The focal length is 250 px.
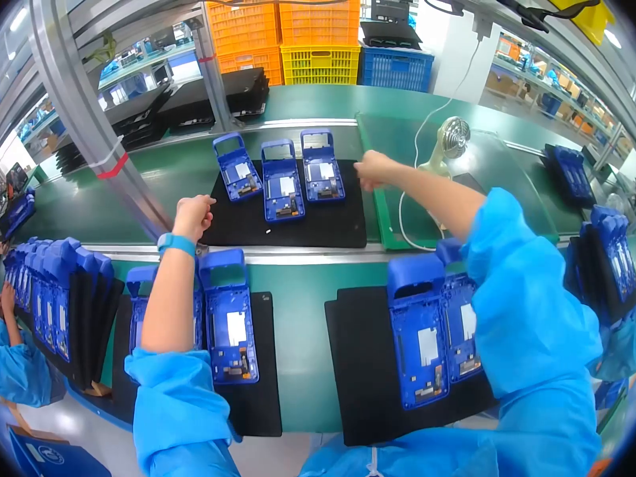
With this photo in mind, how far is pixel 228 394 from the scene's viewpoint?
308 millimetres

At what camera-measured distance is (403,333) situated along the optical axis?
1.021 ft

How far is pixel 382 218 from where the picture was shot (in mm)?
484

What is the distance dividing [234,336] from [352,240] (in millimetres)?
277

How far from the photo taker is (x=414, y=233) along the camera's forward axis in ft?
1.526

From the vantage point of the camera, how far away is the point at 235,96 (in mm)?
653

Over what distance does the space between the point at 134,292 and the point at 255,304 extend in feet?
0.864

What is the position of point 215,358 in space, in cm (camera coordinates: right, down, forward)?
(-16.4, 19.4, 33.5)

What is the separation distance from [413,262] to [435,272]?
3.5 centimetres

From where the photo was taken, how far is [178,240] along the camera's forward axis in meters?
0.300

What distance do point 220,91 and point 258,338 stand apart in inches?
25.15

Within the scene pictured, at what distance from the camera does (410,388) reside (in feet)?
0.936

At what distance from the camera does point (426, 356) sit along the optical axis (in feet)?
0.986

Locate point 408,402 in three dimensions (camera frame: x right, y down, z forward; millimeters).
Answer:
(132, 238, 279)

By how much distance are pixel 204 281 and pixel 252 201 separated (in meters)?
0.201

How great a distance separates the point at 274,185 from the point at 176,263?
305 mm

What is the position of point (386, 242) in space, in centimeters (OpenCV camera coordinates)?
(13.0, 0.8, 45.5)

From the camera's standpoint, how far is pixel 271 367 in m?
0.337
